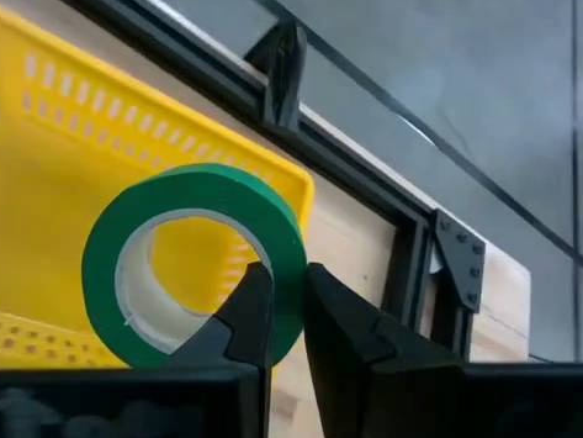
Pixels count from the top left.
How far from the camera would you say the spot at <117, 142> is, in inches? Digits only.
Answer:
7.5
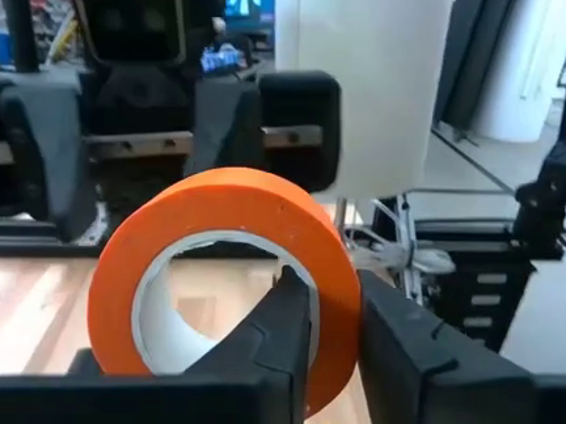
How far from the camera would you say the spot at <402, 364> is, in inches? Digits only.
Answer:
2.6
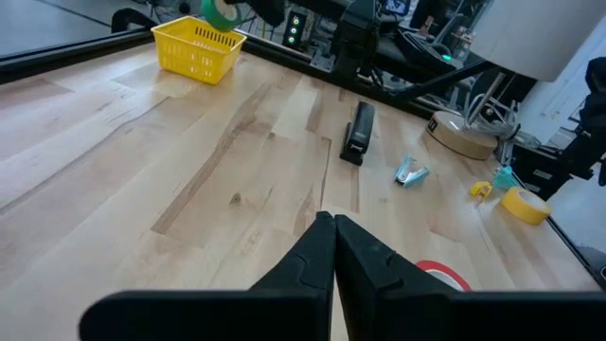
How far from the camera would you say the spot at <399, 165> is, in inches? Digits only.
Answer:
17.7
